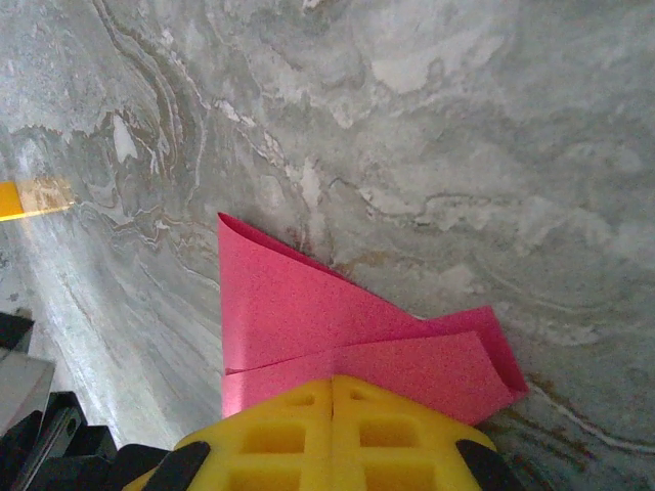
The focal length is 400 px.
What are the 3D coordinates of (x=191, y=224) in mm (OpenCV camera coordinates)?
(-44, -7, 128)

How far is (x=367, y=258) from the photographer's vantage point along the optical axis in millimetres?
78

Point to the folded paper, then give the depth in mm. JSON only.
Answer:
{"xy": [308, 318], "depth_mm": 93}

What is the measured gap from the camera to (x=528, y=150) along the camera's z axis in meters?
0.05

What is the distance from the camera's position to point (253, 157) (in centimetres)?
9.5

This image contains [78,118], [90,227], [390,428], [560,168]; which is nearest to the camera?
[560,168]

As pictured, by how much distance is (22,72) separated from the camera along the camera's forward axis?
0.24 meters

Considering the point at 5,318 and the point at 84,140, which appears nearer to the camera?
the point at 5,318

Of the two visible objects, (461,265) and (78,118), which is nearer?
(461,265)

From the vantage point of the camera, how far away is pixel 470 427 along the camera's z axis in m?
0.07

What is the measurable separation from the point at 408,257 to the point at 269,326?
48mm

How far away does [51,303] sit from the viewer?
0.41 meters

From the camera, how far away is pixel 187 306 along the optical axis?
0.15 meters

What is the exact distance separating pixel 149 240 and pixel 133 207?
1.7 cm

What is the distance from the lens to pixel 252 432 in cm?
7.0

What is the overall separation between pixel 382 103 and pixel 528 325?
1.64 inches

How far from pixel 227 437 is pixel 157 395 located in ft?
0.56

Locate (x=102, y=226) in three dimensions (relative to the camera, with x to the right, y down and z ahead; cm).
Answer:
(-11.5, -1.0, 20.2)
